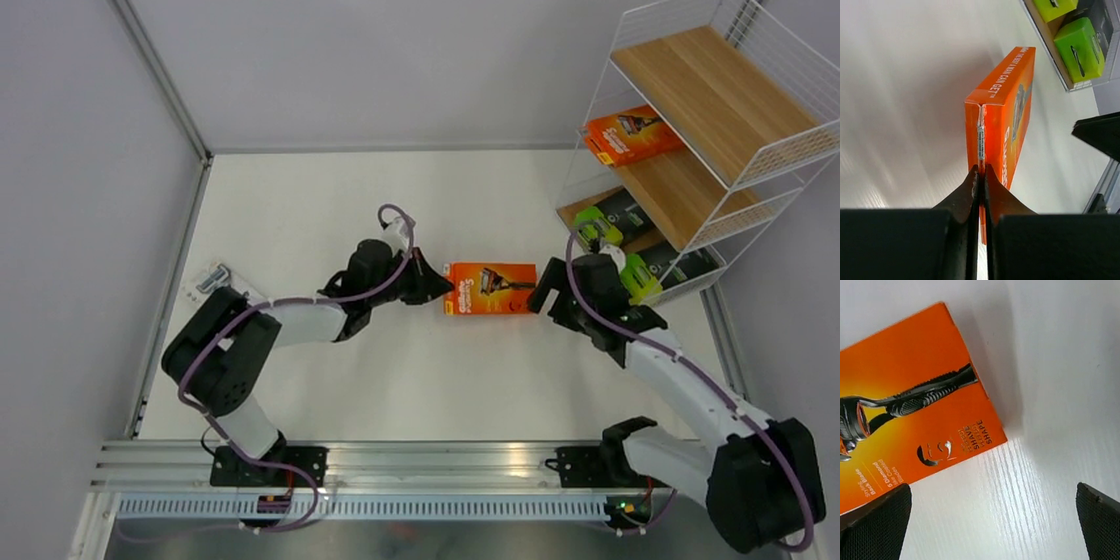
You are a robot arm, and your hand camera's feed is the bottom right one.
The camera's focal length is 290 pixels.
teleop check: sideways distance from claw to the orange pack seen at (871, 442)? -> Left 8 centimeters
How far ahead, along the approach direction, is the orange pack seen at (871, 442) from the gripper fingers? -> 5 centimeters
